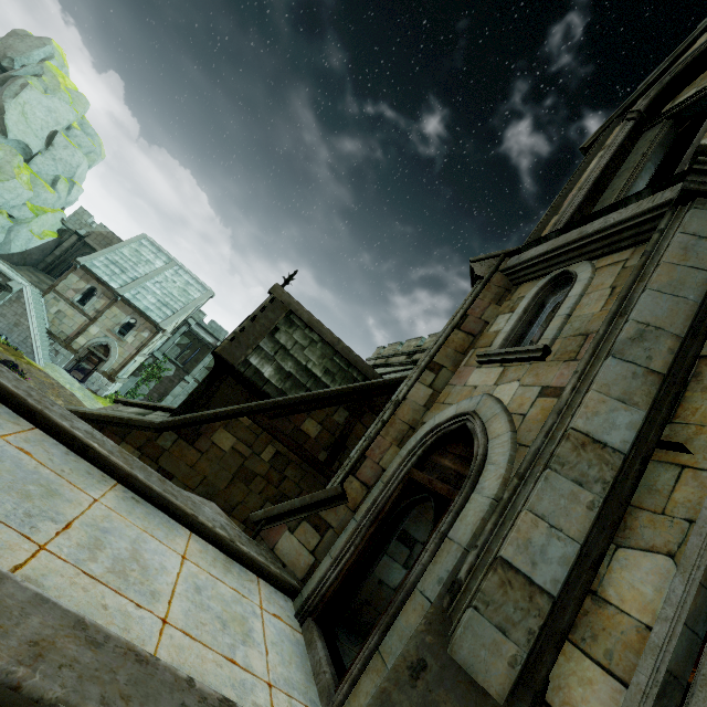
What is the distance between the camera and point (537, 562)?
297 centimetres

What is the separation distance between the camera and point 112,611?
121 inches

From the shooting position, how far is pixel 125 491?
508 centimetres

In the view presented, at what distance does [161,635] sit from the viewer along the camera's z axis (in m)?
3.22

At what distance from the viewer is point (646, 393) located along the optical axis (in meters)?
3.38

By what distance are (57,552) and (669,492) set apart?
5546mm

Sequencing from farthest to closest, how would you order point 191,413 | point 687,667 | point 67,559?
point 191,413 → point 67,559 → point 687,667

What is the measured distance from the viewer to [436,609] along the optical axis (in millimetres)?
3119

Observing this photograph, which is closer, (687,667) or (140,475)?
(687,667)

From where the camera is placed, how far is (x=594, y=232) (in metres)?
5.77

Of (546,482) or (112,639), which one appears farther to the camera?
(546,482)

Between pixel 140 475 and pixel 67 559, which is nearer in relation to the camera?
pixel 67 559

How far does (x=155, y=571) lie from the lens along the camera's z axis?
396cm

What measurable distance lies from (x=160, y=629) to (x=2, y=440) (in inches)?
114

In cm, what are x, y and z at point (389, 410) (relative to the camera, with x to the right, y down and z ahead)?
(70, 110, 686)

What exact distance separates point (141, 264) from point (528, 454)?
37924 mm

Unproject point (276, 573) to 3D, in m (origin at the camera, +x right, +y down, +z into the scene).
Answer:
(-1.23, 3.54, 5.68)

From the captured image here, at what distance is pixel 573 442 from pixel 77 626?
13.8ft

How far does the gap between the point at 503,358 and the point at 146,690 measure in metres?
5.53

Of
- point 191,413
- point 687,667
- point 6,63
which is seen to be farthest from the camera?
point 6,63

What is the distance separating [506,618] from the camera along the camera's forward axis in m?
2.85

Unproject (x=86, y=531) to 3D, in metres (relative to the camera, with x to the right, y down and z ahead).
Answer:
(-2.82, 1.89, 3.74)

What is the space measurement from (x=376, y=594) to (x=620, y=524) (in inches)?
188
